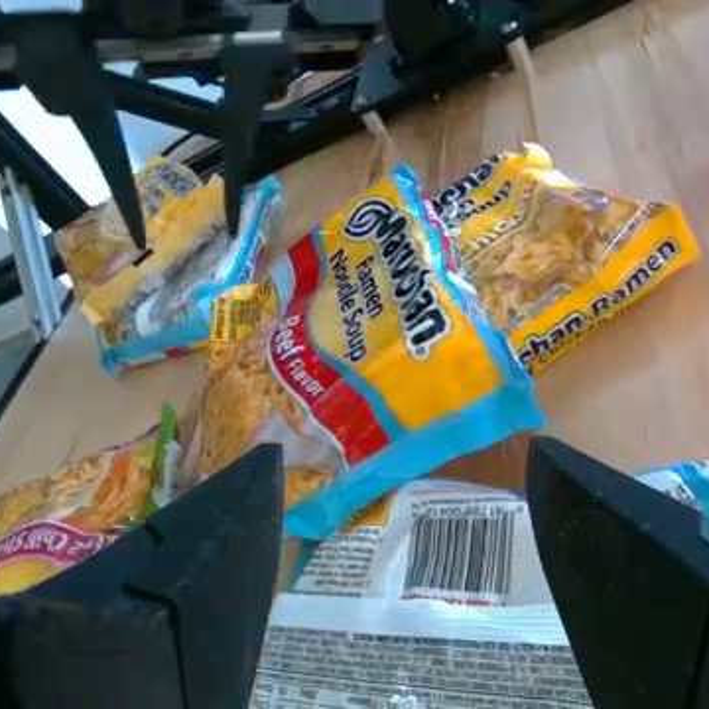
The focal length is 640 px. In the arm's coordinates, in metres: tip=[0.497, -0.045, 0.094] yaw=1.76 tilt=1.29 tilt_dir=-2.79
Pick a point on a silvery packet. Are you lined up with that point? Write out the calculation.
Silvery packet: at (444, 562)
Spot straight below the gripper: (532, 628)
Gap right in the picture ≈ -0.019 m
Gap up in the picture ≈ 0.023 m
Picture right, in the arm's axes = (cos(yaw), sin(yaw)) = (cos(1.76), sin(1.76)) = (-0.188, 0.982)
Picture up, in the arm's axes = (-sin(yaw), cos(yaw)) = (-0.982, -0.188)
Move = gap right * picture right + gap up * picture up = -0.019 * (-0.188, 0.982) + 0.023 * (-0.982, -0.188) = (-0.019, -0.023) m
Target = tip + move = (0.497, -0.045) + (-0.019, -0.023) = (0.478, -0.068) m
Distance to move = sqrt((-0.019)^2 + (-0.023)^2) = 0.030 m
Lined up (within 0.02 m)? 0.030 >= 0.02, so no
